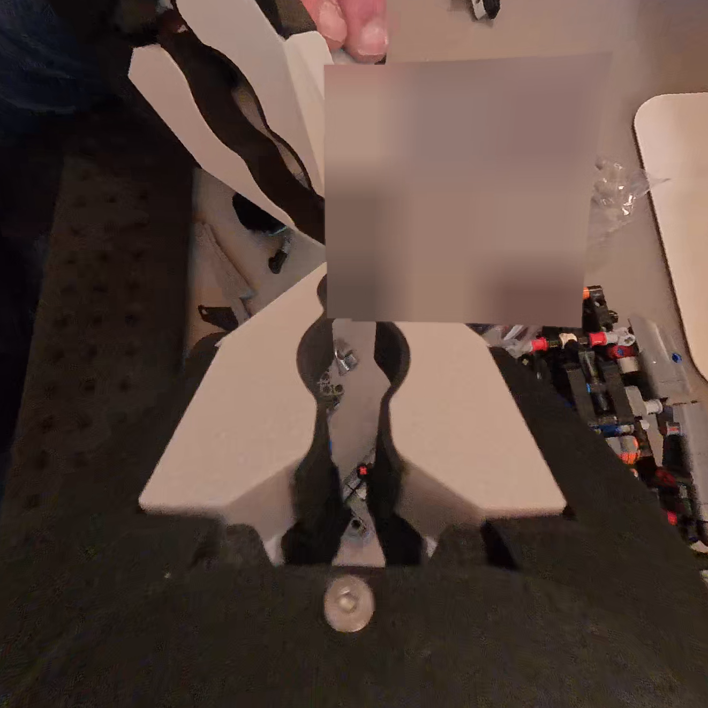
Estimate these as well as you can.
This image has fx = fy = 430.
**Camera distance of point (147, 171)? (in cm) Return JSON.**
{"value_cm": 29.1}

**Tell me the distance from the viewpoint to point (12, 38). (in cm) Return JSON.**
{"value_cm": 24.8}

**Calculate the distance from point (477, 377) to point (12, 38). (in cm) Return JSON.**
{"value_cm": 35.1}

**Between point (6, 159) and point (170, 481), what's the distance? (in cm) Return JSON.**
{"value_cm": 47.5}

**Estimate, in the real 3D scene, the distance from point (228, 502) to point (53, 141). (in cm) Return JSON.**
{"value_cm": 41.9}

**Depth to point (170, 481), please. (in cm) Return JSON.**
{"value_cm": 6.9}

